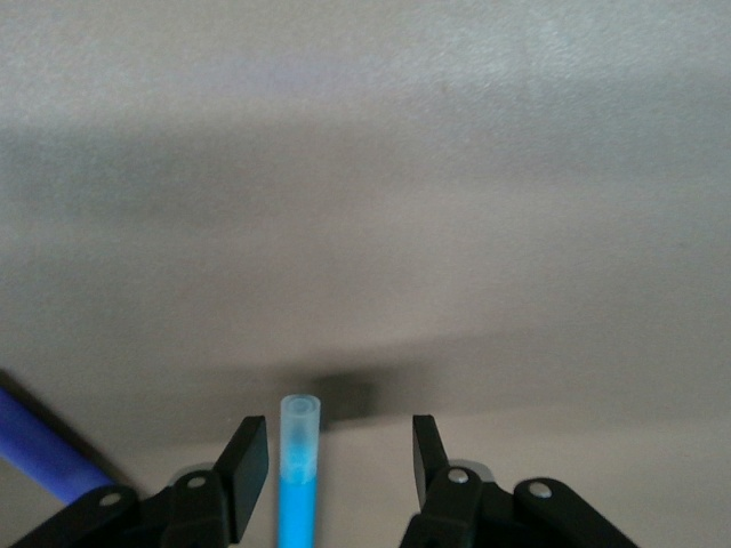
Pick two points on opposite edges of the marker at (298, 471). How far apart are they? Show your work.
Real size ≈ 1.5 cm
Edges: (280, 471), (316, 471)
Apparent size = 316 − 280 = 36 px
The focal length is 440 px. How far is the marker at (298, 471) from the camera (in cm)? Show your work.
Depth = focal length × real size ÷ apparent size = 440 × 1.5 ÷ 36 = 18.3 cm
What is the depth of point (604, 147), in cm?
15.6
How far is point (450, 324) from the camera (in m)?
0.177
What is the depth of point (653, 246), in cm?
17.1
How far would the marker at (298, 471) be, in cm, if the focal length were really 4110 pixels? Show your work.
Depth = focal length × real size ÷ apparent size = 4110 × 1.5 ÷ 36 = 171.2 cm
